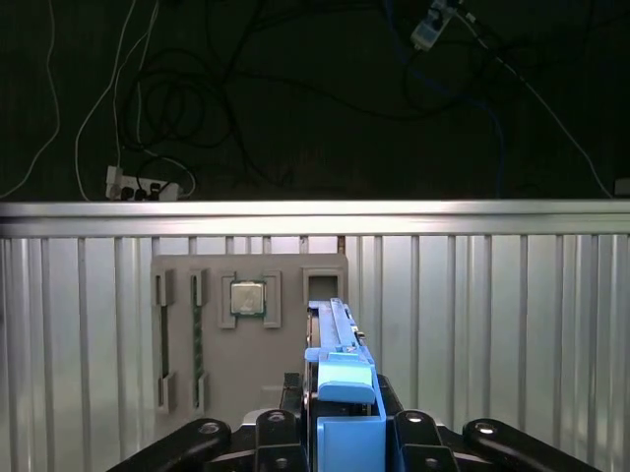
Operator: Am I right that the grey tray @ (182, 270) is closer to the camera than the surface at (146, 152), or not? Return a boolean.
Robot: True
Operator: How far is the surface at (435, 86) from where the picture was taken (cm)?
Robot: 125.1
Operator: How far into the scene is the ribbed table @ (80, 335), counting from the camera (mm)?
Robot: 418
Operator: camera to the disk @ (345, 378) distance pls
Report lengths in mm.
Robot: 128
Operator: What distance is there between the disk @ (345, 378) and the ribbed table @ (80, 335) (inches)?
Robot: 15.6
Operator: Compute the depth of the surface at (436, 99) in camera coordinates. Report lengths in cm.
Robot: 125.4
